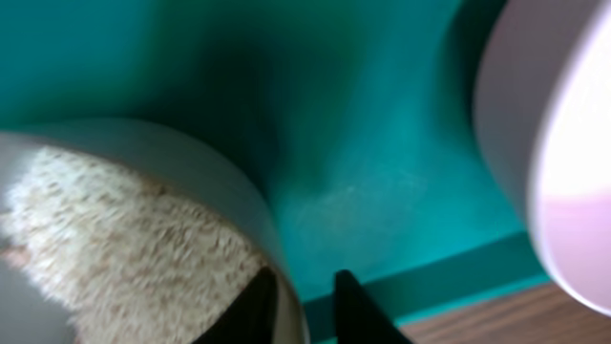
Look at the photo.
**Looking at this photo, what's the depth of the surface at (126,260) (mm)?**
Around 114 mm.

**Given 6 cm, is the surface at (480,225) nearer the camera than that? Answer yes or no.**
no

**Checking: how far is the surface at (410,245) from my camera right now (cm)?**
Estimated at 13 cm.

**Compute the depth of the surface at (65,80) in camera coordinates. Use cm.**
Its depth is about 10 cm.

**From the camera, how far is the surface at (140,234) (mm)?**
Depth: 111 mm.

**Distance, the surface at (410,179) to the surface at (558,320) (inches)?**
That's roughly 5 in.

